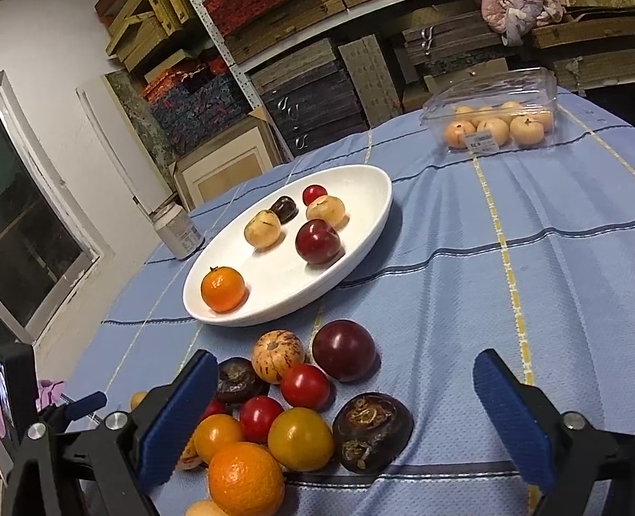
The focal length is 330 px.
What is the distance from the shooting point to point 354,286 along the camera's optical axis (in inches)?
10.68

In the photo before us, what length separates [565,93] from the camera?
0.351 metres

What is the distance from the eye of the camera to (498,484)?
0.108 metres

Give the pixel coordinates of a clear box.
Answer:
(495, 99)

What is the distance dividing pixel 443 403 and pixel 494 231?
151 millimetres

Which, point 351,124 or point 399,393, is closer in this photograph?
point 399,393

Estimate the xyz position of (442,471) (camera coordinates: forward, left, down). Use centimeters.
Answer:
(12.8, -6.1, 10.8)

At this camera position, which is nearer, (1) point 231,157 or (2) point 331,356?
(2) point 331,356

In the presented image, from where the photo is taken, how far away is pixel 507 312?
179 millimetres

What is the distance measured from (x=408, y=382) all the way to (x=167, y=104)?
1.820 meters

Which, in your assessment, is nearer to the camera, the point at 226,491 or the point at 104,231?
the point at 226,491

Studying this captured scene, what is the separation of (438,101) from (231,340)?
1.222 feet

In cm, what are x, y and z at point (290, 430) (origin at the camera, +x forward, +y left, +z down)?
(15.8, 1.6, 9.3)

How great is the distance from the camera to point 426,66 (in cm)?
105.5

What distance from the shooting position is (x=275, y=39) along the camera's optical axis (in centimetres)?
110.9

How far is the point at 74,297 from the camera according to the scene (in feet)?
3.686

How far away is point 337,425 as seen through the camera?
159mm

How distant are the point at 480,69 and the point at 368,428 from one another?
1.318 metres
